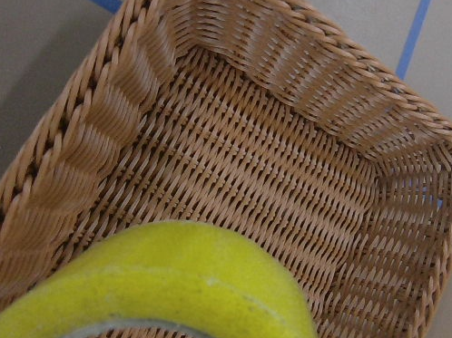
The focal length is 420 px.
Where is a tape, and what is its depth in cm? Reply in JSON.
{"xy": [192, 275], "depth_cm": 10.5}
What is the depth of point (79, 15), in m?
0.247
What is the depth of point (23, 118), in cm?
23.3
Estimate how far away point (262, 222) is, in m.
0.287
